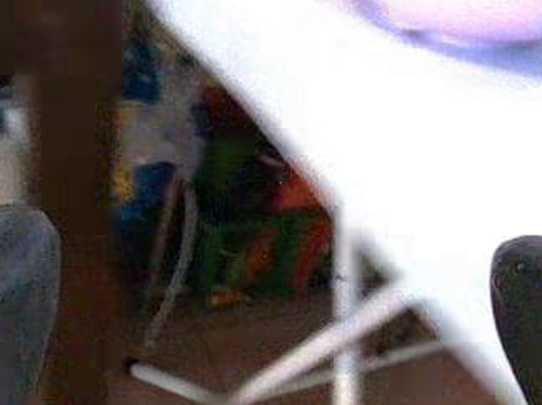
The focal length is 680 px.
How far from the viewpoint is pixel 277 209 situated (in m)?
1.008

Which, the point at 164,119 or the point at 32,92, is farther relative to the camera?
the point at 164,119

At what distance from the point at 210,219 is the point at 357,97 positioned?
2.500 feet

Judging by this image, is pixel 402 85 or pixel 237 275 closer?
pixel 402 85

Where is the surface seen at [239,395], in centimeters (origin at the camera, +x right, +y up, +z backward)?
(-3.9, -23.7, -83.3)

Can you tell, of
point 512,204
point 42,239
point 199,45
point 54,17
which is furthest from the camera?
point 54,17

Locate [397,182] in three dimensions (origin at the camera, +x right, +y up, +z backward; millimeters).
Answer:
(37, 6, -203)

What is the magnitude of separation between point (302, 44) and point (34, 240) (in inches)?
7.78

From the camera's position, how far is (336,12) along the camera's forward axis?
1.013 ft

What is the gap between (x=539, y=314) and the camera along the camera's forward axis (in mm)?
90

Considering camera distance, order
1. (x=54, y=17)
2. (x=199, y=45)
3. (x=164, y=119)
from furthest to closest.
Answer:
(x=164, y=119) > (x=54, y=17) > (x=199, y=45)

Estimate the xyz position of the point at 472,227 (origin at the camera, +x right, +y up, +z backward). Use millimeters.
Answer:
(53, -7, -183)

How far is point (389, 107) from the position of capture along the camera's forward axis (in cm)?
23.3

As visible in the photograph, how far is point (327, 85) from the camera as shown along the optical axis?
24.5cm

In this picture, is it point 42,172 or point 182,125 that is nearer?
point 42,172

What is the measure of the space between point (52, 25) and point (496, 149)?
27.9cm

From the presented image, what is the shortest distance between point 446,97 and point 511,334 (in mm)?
163

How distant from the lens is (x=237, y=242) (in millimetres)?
1019

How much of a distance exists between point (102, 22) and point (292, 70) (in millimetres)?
191

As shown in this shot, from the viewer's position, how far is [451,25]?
0.861 ft

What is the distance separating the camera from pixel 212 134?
939 millimetres

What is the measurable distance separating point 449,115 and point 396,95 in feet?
0.066

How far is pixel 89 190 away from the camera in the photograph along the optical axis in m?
0.484
